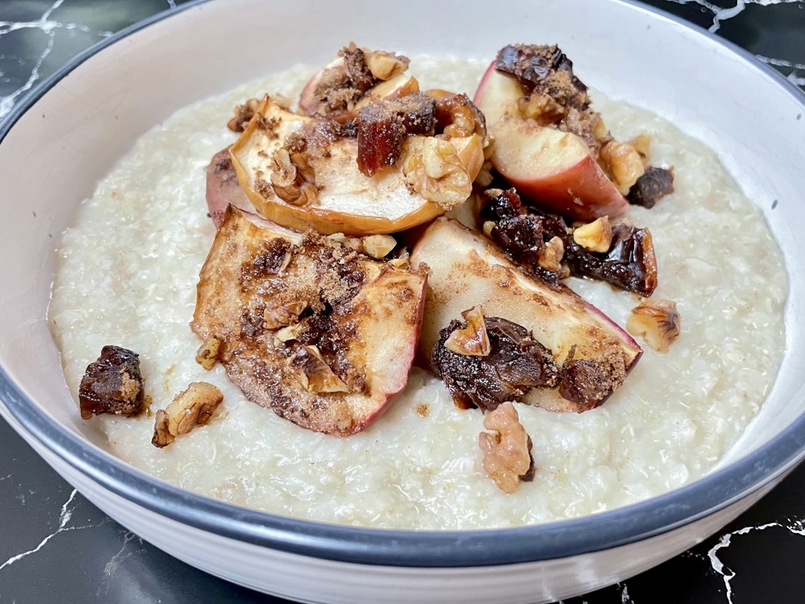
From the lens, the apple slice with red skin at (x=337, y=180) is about 24.8 cm away.
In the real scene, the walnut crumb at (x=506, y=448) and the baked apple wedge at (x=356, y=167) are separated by 7.5 cm, point to point.
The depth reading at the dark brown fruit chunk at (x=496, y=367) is 22.3 cm.
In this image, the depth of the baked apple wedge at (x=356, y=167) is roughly 24.8 cm.
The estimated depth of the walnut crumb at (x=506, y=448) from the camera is 21.3 cm.
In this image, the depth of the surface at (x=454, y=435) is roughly 22.3 cm.
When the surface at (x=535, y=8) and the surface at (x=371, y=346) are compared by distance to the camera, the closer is the surface at (x=371, y=346).
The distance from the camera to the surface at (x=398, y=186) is 24.3 cm.
